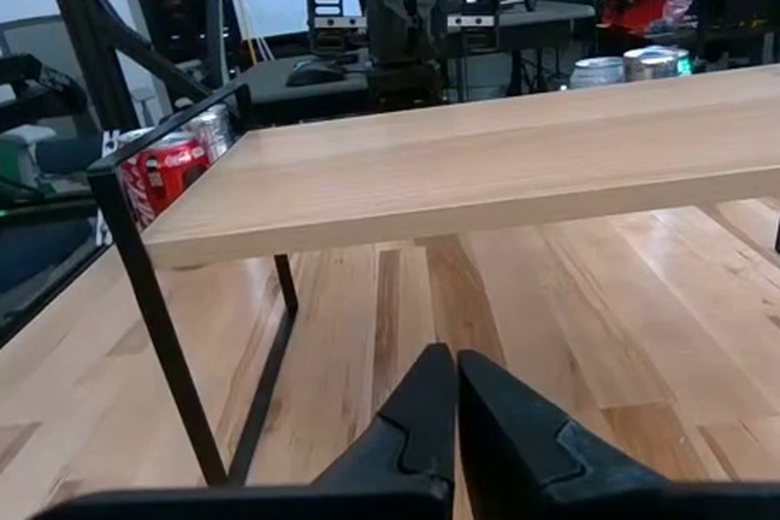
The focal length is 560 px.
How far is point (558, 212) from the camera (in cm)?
21.8
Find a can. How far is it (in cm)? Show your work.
Pixel: (600, 71)
Endpoints: (572, 74), (624, 68)
Size in the image = sqrt((624 - 572)**2 + (74 - 68)**2) = 52 px
Physical size ~ 5.4 cm
Depth = focal length * physical size / size in the image = 560 * 5.4 / 52 = 58.2 cm
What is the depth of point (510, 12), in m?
1.105
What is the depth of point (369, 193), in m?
0.242
